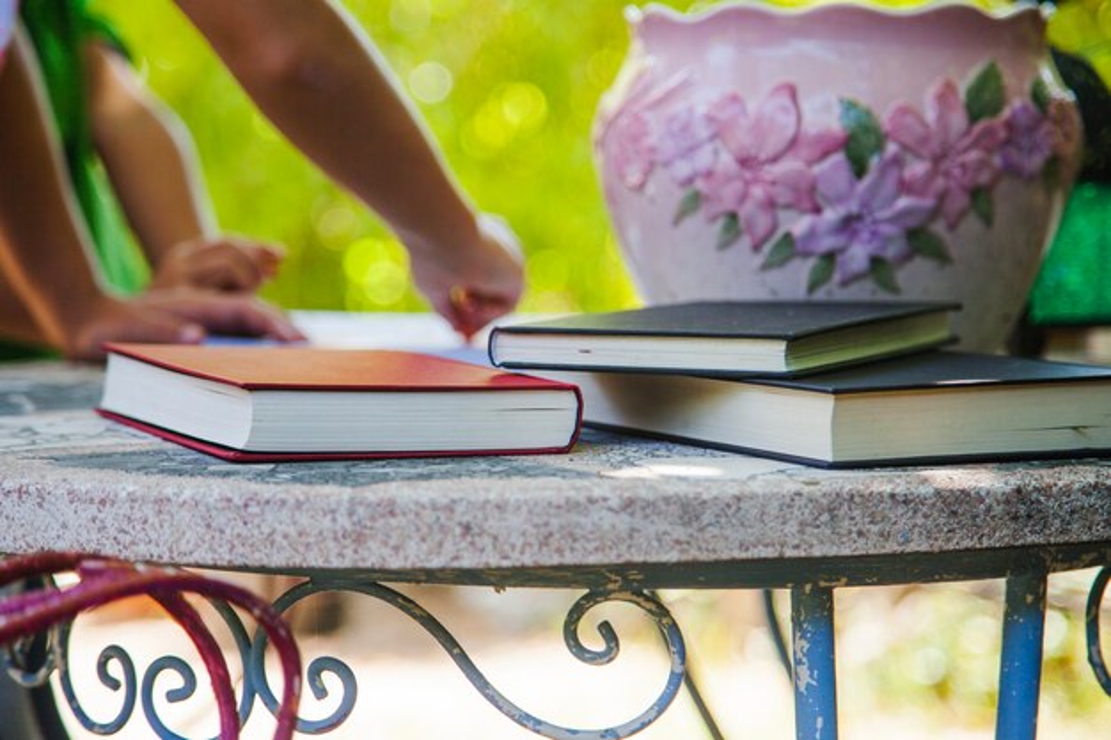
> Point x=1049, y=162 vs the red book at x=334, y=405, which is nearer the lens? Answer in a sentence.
The red book at x=334, y=405 is nearer the lens.
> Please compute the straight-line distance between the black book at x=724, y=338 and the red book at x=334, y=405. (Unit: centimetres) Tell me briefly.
Just about 18cm.
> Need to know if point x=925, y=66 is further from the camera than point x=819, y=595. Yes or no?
Yes.
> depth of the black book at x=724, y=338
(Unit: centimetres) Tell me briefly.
Around 94cm.
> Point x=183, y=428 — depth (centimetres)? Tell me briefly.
Somewhere near 98cm.
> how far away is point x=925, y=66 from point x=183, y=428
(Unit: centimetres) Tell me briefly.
Around 49cm.
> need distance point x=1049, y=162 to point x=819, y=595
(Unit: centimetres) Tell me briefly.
About 45cm apart.
